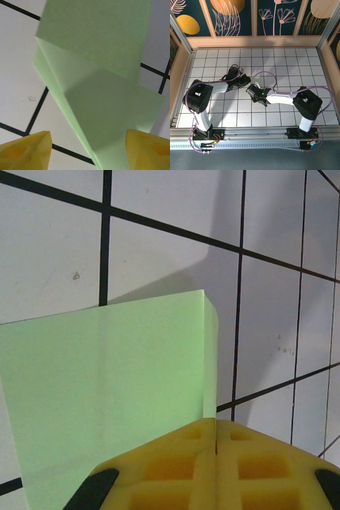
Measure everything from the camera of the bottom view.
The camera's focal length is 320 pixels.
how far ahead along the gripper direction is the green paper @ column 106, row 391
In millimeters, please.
approximately 32 mm
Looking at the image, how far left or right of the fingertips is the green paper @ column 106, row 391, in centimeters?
left: 4.3 cm
